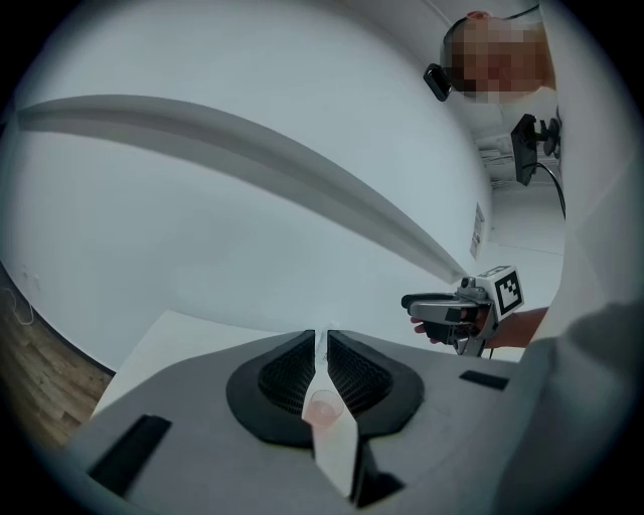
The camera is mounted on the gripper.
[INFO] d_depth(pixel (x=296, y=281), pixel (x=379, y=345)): 58.8 cm
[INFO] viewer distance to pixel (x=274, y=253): 60.7 cm
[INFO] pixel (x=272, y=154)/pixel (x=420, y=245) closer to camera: Pixel (x=272, y=154)
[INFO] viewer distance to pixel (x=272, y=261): 60.7 cm
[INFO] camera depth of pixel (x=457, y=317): 16.0 cm
